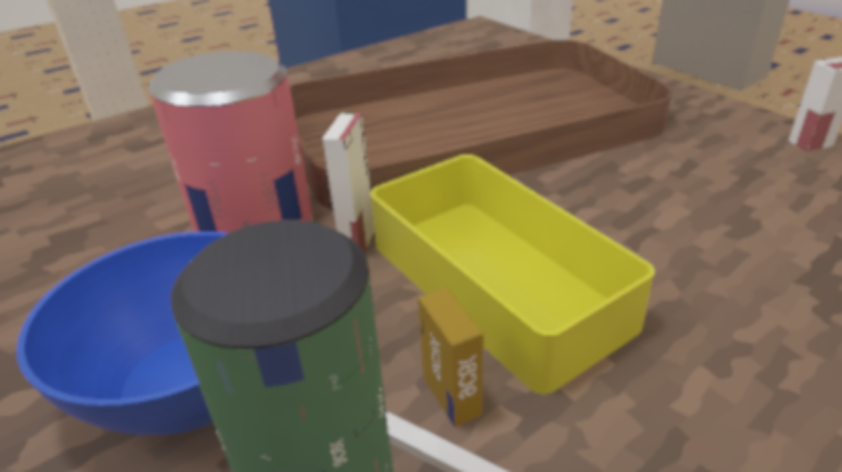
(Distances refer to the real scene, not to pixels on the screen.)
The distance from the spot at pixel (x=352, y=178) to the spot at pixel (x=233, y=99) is 7 cm.
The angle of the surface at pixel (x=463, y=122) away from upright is 90 degrees.
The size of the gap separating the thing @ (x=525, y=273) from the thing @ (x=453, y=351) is 2 cm.
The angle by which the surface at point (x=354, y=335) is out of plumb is 0 degrees.
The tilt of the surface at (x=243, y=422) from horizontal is 90 degrees.
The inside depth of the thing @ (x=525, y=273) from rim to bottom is 4 cm.
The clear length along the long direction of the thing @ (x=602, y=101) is 31 cm.
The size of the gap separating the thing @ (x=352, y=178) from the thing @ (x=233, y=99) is 3 cm.
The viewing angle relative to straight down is 54 degrees.
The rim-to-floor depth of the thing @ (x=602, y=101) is 3 cm.
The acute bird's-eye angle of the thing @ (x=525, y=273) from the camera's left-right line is 56 degrees.
